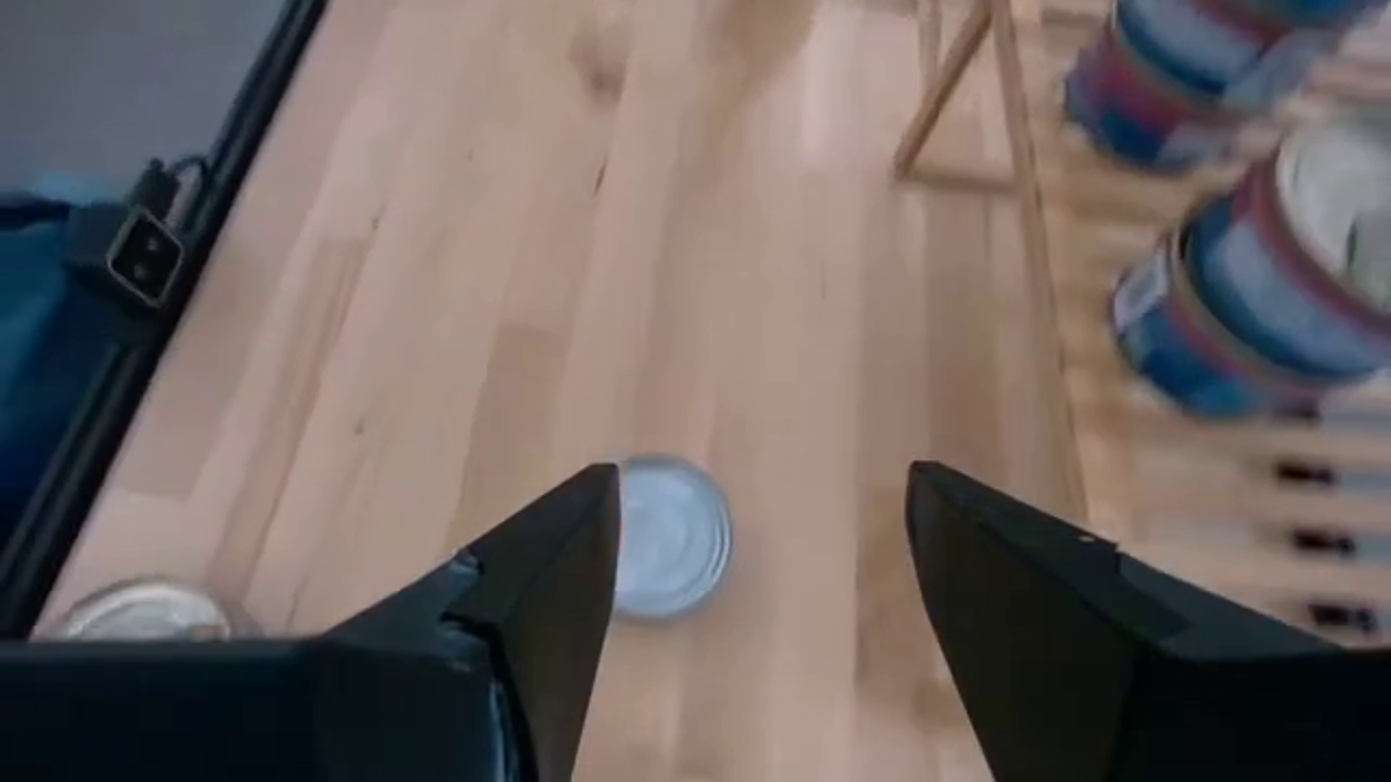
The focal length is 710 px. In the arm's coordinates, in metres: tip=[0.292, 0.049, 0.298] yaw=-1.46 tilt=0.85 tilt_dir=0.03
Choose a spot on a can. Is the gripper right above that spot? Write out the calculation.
Can: at (1272, 229)
Spot straight below the gripper: (659, 689)
Error right in the image ≈ 0.190 m
Error up in the image ≈ 0.124 m
Image right, in the arm's axes = (cos(yaw), sin(yaw)) = (cos(-1.46), sin(-1.46)) = (0.111, -0.994)
Image up, in the arm's axes = (-sin(yaw), cos(yaw)) = (0.994, 0.111)
Move = error right · image right + error up · image up = 0.190 · (0.111, -0.994) + 0.124 · (0.994, 0.111) = (0.144, -0.175) m
New position = tip + move = (0.292, 0.049) + (0.144, -0.175) = (0.436, -0.126) m
Length of the move = √(0.144² + (-0.175)²) = 0.227 m
Lined up (within 0.02 m)? 0.227 ≥ 0.02, so no
